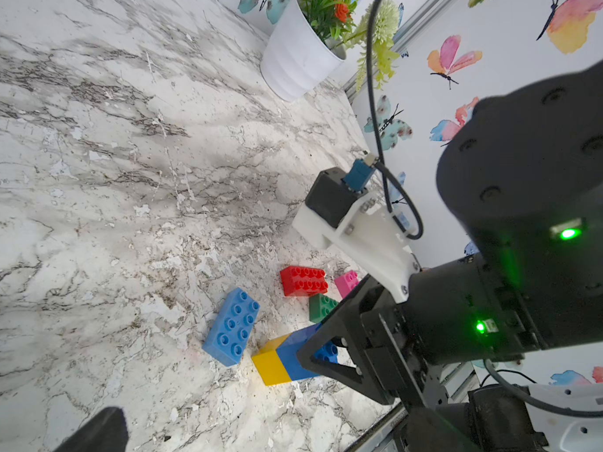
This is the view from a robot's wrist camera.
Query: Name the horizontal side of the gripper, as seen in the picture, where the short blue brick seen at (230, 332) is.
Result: left
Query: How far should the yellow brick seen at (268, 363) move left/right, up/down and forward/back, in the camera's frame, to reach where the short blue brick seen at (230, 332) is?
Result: left 1.4 in, up 1.2 in, back 0.4 in
